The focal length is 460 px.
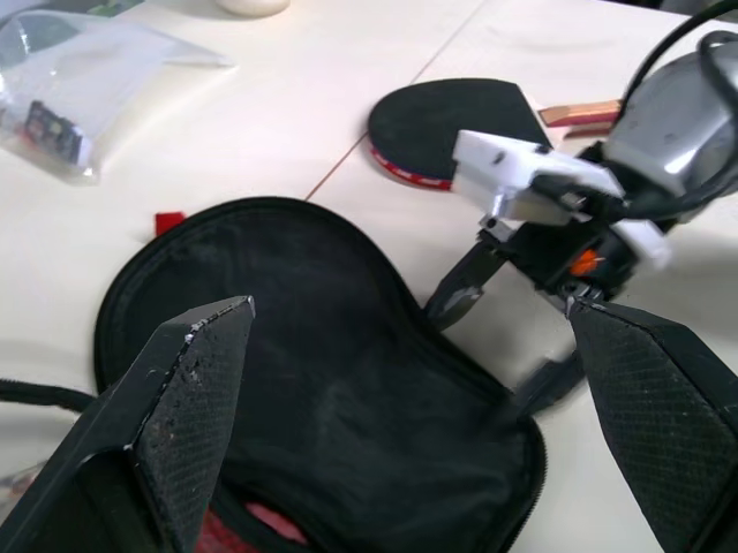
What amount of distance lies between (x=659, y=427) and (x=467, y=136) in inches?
5.48

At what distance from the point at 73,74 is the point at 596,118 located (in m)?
0.451

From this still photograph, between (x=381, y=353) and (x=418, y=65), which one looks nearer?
(x=381, y=353)

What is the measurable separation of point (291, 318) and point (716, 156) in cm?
21.6

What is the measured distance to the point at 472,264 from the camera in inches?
9.68

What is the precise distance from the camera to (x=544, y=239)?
204 millimetres

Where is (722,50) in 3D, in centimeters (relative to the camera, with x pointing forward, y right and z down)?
(18.5, 14.7, -9.6)

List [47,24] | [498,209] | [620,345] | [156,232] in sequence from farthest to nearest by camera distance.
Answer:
[47,24]
[156,232]
[498,209]
[620,345]

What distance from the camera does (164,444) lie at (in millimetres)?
61

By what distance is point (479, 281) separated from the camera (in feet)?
0.823

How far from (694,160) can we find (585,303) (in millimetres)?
139

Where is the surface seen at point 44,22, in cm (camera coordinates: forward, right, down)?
(41.2, -29.9, -24.0)

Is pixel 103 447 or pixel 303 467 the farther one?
pixel 303 467

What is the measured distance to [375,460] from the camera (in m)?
0.216

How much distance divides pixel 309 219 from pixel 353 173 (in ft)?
0.223

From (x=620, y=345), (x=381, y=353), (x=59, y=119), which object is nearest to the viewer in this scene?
(x=620, y=345)

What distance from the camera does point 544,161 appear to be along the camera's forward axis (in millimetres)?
167

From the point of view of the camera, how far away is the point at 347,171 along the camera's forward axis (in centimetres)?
35.3

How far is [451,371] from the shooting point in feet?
0.781

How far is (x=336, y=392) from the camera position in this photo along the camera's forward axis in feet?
0.774

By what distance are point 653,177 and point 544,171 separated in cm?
6.3

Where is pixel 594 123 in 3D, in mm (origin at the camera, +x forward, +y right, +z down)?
(385, 195, -135)

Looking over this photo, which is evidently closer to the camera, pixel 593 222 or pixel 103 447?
pixel 103 447
